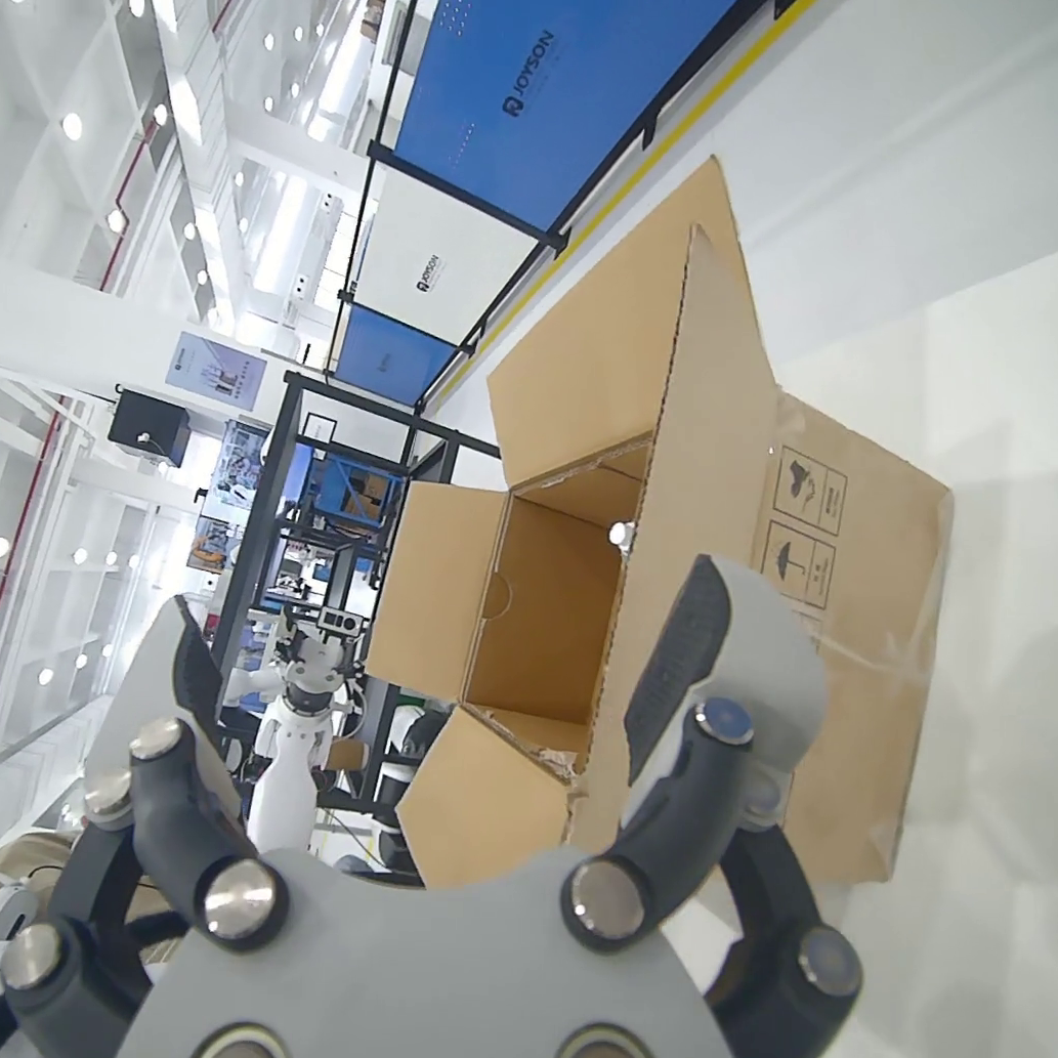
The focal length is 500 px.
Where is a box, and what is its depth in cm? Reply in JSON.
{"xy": [643, 404], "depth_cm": 31.3}
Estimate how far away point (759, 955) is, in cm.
6.5
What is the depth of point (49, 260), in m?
3.464
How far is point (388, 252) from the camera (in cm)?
322.5
